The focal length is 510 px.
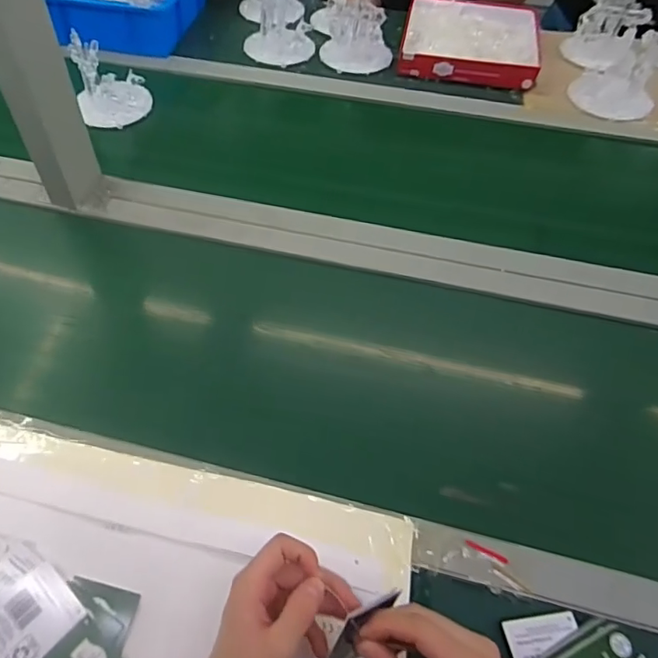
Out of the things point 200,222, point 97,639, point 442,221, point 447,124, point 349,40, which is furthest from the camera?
point 442,221

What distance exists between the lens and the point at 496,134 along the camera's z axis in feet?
3.65

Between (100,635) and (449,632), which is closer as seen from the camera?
(449,632)

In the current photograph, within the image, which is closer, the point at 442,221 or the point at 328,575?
the point at 328,575

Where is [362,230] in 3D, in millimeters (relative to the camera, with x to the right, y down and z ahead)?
(45, -146, 774)

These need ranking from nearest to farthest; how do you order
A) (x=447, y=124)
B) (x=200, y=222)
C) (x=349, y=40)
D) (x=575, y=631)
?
(x=575, y=631) < (x=200, y=222) < (x=349, y=40) < (x=447, y=124)

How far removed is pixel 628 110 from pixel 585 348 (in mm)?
582

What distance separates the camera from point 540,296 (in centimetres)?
110.2

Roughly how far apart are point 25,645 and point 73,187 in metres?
0.56

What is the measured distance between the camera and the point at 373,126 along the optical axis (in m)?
1.06

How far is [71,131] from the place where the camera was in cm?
64.7

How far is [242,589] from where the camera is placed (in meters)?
0.37

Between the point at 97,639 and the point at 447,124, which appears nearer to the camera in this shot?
the point at 97,639

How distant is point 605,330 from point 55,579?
1.21 metres

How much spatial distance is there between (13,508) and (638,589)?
0.59 m

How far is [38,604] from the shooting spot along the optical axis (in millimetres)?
404

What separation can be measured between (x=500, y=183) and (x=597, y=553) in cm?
117.9

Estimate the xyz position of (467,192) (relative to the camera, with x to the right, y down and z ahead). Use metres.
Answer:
(0.308, -0.312, 1.220)

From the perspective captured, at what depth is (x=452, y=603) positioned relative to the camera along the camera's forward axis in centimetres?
45.4

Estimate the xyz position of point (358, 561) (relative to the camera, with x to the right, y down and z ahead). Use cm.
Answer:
(2.4, 20.9, 46.1)

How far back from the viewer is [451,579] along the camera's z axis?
46.8 cm

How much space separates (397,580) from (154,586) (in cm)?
21.6

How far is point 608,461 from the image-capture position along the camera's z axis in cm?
153.8
